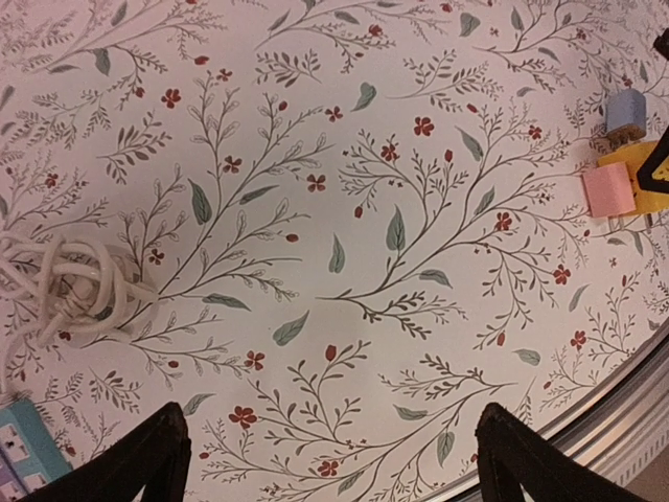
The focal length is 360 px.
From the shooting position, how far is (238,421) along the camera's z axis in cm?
23.6

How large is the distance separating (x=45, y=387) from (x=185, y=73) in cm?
29.5

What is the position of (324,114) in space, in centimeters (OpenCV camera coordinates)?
(-0.5, -9.7, 25.1)

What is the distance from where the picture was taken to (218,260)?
0.793ft

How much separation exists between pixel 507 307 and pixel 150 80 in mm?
340

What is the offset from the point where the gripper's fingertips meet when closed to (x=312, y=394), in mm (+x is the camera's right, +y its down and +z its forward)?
(-14, 54, 148)

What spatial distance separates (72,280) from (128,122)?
0.431ft

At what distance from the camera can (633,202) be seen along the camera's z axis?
0.220 meters

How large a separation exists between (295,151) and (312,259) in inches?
3.09

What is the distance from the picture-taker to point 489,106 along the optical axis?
0.852 ft

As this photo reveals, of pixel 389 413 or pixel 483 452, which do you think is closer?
pixel 483 452

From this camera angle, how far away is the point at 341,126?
251 mm

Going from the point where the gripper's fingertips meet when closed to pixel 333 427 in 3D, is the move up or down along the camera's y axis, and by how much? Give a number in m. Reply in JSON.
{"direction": "down", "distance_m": 0.081}

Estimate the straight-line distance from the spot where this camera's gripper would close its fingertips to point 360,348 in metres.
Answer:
0.154

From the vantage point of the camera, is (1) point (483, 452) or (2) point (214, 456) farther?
(2) point (214, 456)

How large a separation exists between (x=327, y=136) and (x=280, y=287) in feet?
0.369

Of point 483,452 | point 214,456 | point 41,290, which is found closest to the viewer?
point 483,452

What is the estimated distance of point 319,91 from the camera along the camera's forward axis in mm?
252

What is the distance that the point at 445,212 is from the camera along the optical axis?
9.95 inches

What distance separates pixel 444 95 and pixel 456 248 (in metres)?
0.122

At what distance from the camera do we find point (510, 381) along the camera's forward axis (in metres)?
0.250

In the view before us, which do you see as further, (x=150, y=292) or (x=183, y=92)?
(x=183, y=92)

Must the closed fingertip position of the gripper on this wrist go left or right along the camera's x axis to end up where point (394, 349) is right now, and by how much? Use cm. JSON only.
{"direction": "right", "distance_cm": 4.5}

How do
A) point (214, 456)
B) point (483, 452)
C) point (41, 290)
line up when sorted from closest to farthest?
point (483, 452)
point (41, 290)
point (214, 456)

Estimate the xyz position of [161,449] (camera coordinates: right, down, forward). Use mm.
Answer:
(-44, 53, 75)

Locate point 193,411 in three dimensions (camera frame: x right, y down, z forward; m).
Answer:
(-0.104, 0.125, 0.235)

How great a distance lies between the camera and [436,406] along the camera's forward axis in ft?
0.805
